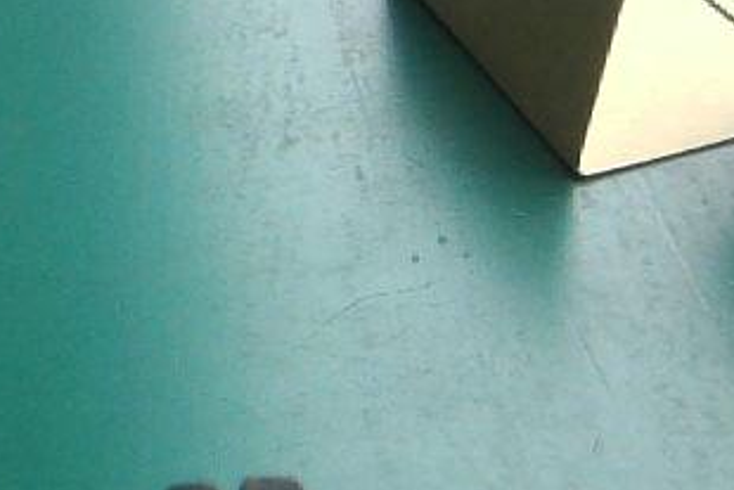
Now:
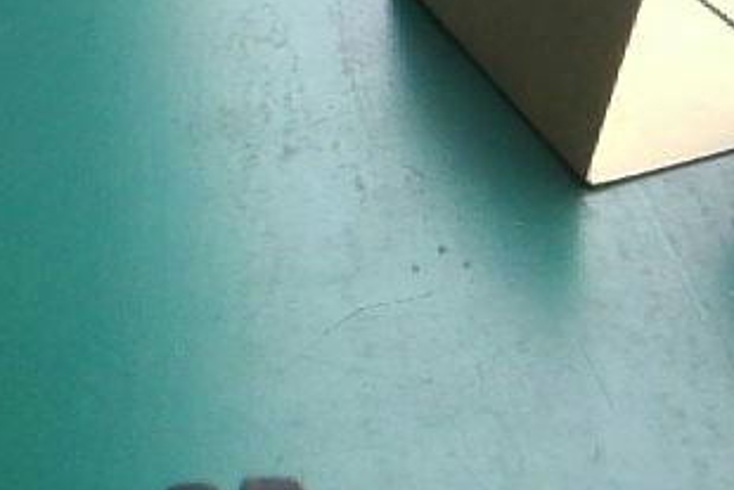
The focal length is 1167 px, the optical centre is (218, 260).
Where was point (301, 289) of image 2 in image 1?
[301, 279]
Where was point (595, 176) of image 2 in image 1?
[586, 167]
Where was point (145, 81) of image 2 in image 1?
[144, 71]
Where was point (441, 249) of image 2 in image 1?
[441, 239]
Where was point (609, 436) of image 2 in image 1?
[608, 426]
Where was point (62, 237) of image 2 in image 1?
[61, 227]
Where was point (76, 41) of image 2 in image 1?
[75, 31]
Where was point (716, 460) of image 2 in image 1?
[715, 449]
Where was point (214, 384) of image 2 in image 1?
[213, 374]
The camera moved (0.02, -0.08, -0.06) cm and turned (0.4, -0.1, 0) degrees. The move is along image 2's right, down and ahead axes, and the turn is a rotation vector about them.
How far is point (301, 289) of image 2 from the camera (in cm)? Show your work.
In image 1: (301, 279)
Lens distortion: small
Without the rotation = (301, 279) rotated by (-0.4, 0.1, 0) degrees = (303, 287)
Parallax in x = 303 − 301 = 2 px, too small to triangulate
Depth ≈ 39.1 cm
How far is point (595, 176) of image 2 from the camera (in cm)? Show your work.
In image 1: (586, 167)
Lens distortion: small
Without the rotation = (586, 167) rotated by (-0.4, 0.1, 0) degrees = (588, 175)
Parallax in x = 588 − 595 = -7 px, too small to triangulate
Depth ≈ 42.2 cm
